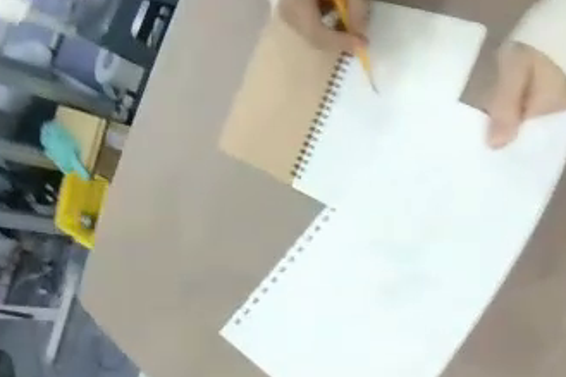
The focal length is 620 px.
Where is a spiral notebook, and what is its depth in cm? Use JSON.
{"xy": [307, 121], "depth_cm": 62.8}
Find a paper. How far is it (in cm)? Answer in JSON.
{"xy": [399, 310], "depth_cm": 31.9}
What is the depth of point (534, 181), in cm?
32.3
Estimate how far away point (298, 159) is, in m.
0.633
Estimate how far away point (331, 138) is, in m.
0.605
